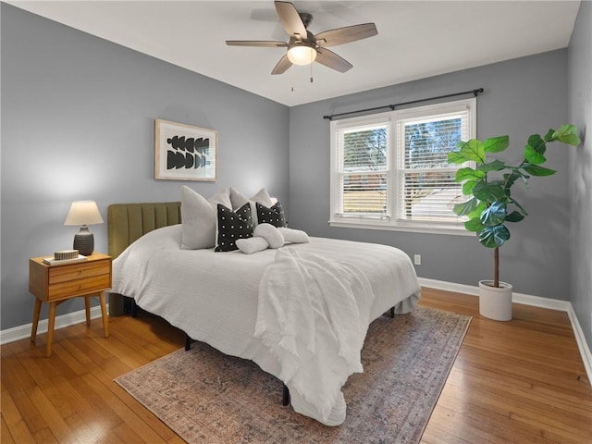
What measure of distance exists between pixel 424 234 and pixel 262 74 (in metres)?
2.87

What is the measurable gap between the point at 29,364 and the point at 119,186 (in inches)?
65.3

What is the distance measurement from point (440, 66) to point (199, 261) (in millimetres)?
3396

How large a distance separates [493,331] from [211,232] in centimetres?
262

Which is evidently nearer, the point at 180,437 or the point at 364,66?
the point at 180,437

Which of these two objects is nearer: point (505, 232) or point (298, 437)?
point (298, 437)

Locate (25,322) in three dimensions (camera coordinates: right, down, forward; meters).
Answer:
(-2.25, 0.83, 2.53)

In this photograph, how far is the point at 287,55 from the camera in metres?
2.59

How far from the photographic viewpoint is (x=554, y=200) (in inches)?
122

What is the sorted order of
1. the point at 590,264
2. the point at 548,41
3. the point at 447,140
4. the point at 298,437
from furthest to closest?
1. the point at 447,140
2. the point at 548,41
3. the point at 590,264
4. the point at 298,437

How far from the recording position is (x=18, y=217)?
8.06 feet

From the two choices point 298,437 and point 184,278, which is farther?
point 184,278

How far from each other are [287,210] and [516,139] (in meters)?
3.27

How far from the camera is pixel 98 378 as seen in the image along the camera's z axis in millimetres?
1926

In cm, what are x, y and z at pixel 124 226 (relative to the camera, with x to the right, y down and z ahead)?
(-168, 4, 296)

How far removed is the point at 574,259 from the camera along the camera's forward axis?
2.75 metres

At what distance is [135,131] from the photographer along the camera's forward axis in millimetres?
3152

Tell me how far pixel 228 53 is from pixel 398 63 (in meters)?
1.86

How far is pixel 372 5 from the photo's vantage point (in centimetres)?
238

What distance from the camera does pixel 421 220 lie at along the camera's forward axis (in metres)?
3.93

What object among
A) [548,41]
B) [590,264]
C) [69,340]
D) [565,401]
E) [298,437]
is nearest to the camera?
[298,437]

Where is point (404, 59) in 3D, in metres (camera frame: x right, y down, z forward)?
(1.19, -1.77, 3.31)

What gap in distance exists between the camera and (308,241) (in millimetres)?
3055
